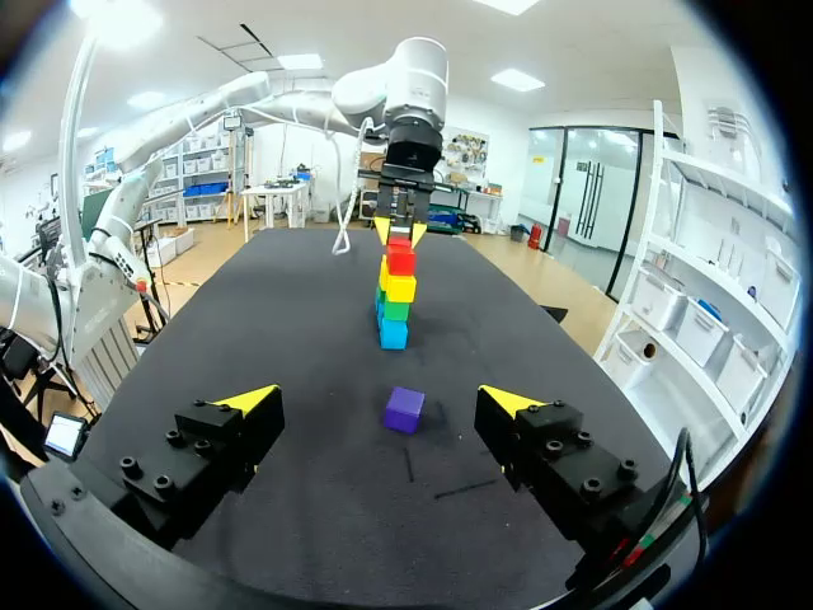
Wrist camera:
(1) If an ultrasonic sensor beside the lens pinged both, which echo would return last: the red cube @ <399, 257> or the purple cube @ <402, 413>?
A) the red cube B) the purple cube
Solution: A) the red cube
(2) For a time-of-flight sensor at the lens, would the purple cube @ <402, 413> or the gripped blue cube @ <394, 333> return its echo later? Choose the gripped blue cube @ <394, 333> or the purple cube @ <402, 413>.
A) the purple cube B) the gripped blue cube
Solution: B) the gripped blue cube
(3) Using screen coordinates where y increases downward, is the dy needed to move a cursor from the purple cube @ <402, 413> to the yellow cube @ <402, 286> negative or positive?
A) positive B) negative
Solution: B) negative
